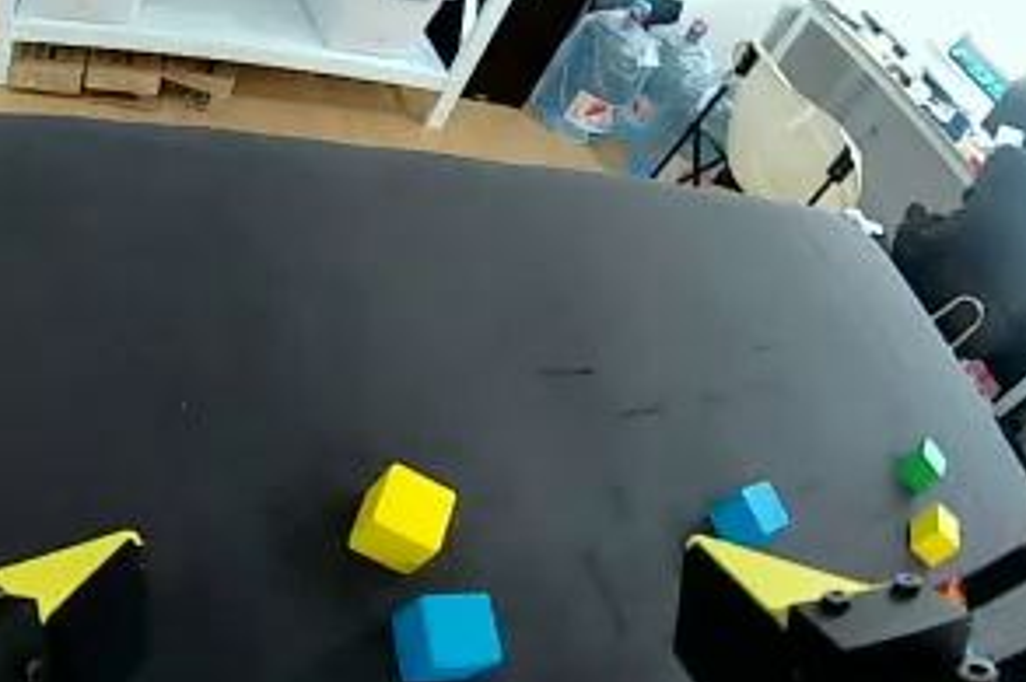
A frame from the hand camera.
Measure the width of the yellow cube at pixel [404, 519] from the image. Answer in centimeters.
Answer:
3.6
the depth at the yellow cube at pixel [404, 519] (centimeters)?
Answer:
27.7
